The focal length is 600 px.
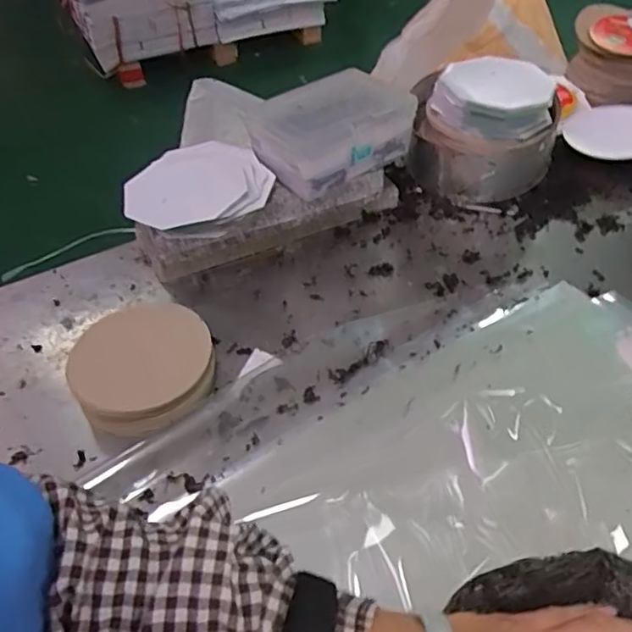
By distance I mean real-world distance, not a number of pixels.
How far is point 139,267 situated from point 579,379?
0.517 metres

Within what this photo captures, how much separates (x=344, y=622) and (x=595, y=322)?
451 mm

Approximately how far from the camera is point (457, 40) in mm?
1310

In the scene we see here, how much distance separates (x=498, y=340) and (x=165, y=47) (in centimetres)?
206.2

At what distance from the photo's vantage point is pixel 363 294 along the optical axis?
716mm

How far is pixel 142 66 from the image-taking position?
2.321m

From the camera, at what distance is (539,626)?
36.8 centimetres

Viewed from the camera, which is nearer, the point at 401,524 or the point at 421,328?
the point at 401,524

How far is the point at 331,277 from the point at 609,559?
0.433 m

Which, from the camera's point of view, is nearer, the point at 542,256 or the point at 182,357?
the point at 182,357

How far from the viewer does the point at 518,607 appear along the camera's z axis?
387 mm

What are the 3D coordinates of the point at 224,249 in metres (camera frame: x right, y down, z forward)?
(-0.111, -0.081, 0.732)

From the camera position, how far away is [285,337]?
66.2 cm

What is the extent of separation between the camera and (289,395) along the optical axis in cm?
61.5

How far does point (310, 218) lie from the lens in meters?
0.757

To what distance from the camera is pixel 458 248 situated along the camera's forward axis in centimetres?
77.5

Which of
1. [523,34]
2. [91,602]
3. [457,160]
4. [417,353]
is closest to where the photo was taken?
[91,602]

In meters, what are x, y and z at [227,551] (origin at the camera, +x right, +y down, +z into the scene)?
(-0.050, 0.132, 0.337)

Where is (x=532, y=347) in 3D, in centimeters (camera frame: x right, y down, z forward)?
(22.6, 3.3, 62.8)

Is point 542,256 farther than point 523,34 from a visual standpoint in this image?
No

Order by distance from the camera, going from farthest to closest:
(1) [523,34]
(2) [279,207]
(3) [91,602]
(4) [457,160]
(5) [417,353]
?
1. (1) [523,34]
2. (4) [457,160]
3. (2) [279,207]
4. (5) [417,353]
5. (3) [91,602]

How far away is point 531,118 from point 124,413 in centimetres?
59.7

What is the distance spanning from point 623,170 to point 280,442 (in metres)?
0.645
